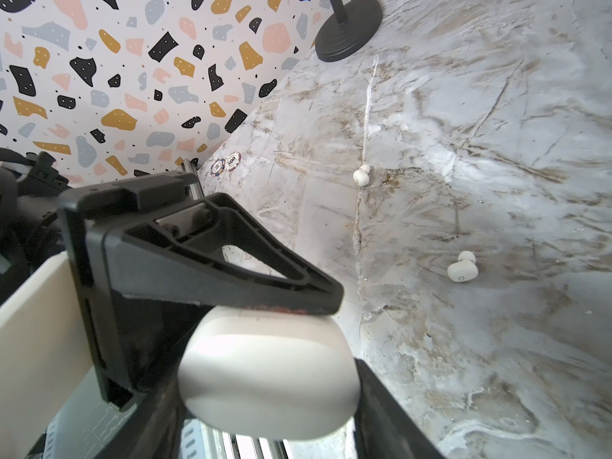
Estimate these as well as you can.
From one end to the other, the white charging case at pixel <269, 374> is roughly 5.8 centimeters.
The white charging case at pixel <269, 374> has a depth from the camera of 8.0 centimeters.
